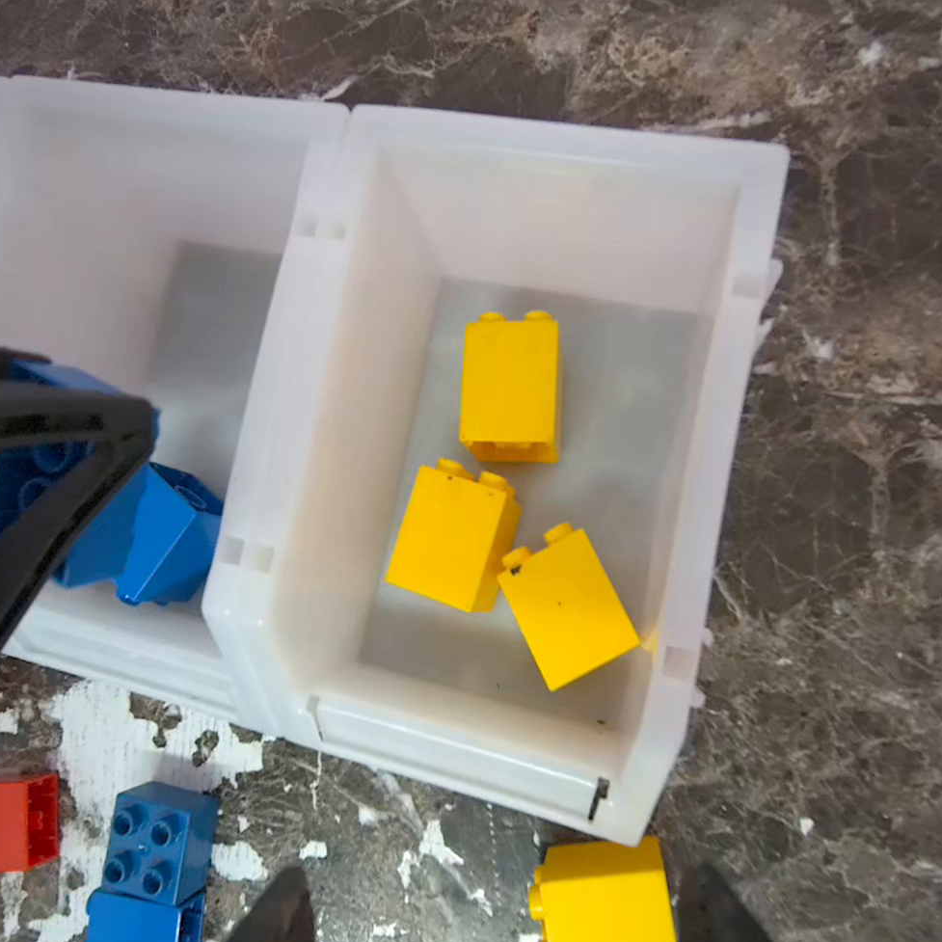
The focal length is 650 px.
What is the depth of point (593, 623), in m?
0.203
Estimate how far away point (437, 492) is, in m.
0.215
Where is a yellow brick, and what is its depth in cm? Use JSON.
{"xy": [506, 404], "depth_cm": 21.4}
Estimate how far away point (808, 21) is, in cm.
24.5
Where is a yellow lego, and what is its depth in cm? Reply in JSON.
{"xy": [461, 517], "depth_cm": 21.3}
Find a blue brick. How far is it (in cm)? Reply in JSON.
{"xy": [159, 854], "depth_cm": 23.9}
